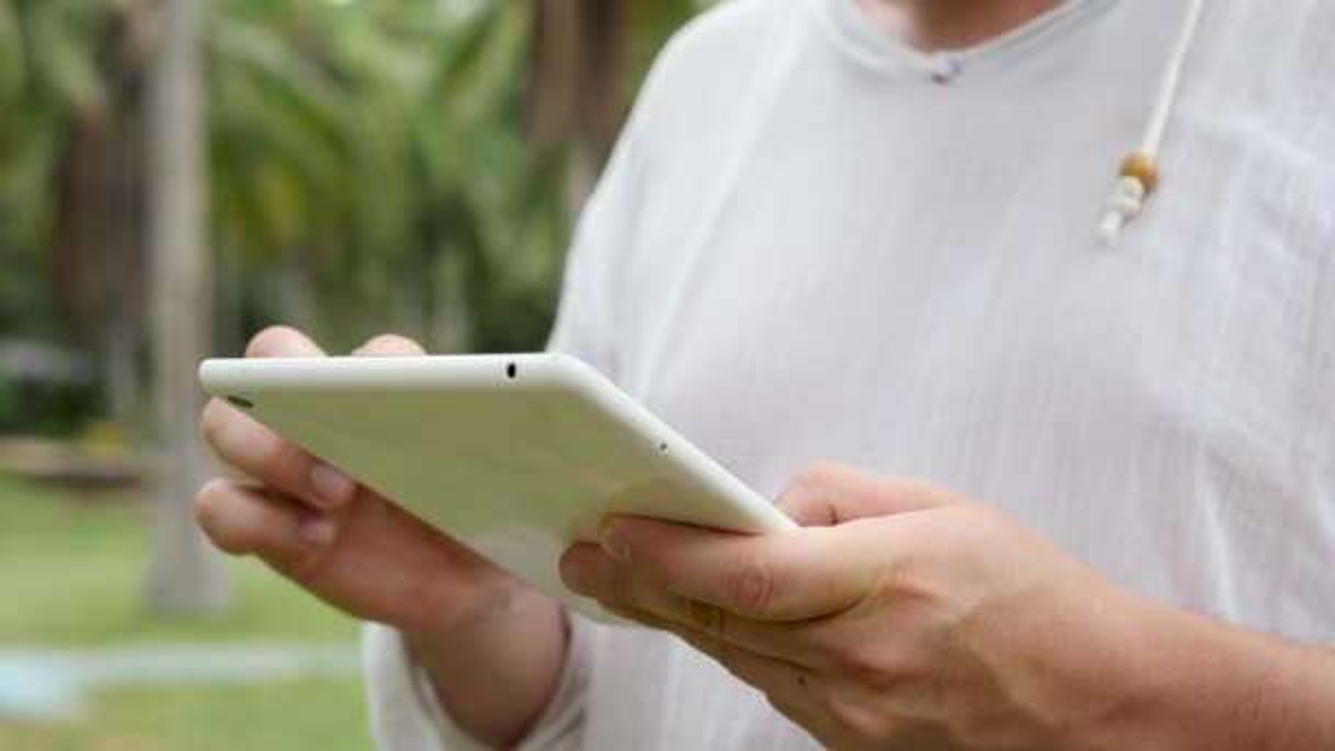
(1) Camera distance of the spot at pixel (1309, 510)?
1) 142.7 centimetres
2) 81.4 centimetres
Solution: 2
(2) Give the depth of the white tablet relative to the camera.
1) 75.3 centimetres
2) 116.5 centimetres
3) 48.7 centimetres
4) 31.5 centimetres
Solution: 1
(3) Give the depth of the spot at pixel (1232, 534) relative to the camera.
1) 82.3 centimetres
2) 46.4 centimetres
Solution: 1
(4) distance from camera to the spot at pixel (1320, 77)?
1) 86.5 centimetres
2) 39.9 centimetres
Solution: 1
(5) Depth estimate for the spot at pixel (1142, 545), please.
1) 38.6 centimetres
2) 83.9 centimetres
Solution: 2
